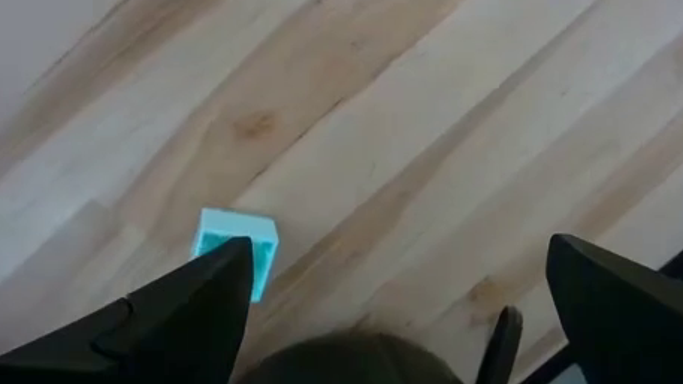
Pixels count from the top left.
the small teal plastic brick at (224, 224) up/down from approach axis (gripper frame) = 3.4 centimetres down
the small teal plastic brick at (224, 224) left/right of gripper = left
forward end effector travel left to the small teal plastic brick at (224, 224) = 8.4 centimetres
